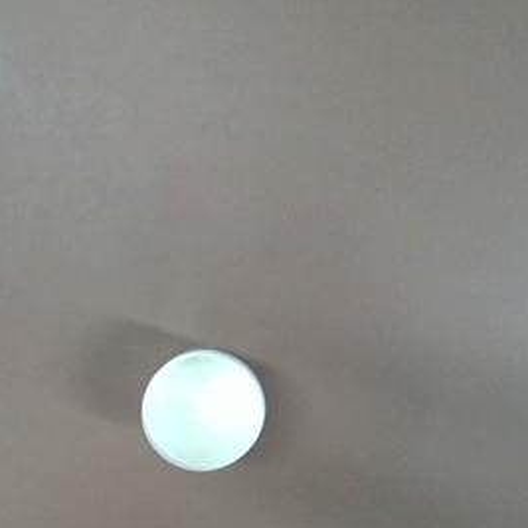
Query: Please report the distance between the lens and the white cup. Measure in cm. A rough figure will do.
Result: Maybe 50 cm.
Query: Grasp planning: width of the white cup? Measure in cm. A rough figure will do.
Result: Roughly 8 cm.
